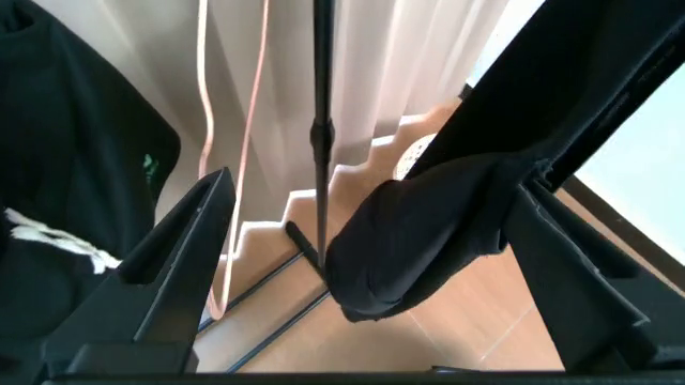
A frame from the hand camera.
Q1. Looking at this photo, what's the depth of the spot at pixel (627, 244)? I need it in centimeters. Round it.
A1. Around 131 centimeters

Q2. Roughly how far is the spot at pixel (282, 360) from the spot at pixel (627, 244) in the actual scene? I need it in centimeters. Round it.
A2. Around 133 centimeters

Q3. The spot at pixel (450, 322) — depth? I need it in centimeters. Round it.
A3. Around 118 centimeters

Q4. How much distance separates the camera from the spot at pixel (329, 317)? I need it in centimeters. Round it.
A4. Around 117 centimeters

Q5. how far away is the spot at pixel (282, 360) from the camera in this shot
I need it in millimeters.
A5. Around 1110 millimeters

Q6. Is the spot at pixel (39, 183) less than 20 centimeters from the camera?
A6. Nope

